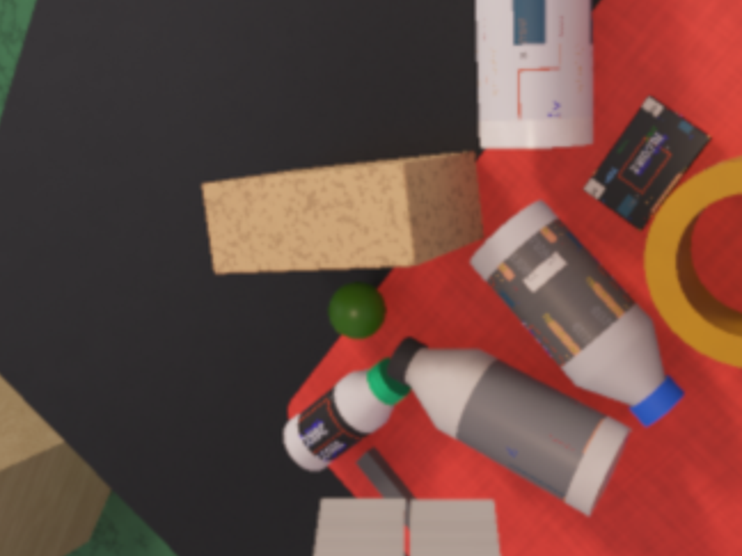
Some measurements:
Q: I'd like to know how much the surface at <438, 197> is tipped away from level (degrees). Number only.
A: 90
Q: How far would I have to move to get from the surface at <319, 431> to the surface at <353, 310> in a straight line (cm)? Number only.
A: 9.3
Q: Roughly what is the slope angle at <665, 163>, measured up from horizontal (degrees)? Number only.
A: 0
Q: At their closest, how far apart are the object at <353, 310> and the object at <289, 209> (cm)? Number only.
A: 2.4
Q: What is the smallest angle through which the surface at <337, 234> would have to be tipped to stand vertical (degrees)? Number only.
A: 90
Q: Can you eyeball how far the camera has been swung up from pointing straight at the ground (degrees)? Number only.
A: 33
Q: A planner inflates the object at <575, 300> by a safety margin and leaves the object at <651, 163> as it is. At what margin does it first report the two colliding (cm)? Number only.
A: 2.2
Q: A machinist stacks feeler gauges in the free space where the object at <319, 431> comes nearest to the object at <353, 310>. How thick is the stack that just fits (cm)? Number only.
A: 1.7
